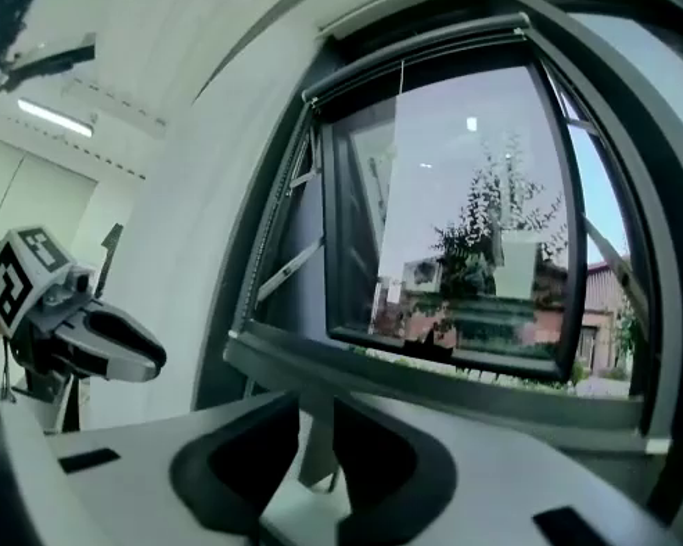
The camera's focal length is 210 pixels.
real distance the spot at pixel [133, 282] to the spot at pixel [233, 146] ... 16.6 inches
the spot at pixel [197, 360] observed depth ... 15.8 inches
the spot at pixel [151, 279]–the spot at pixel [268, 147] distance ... 18.5 inches
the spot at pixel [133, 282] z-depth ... 11.6 inches
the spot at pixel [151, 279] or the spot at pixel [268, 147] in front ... the spot at pixel [151, 279]
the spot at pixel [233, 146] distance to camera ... 18.8 inches
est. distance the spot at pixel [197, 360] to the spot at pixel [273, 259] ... 12.4 inches
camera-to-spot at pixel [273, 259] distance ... 20.3 inches
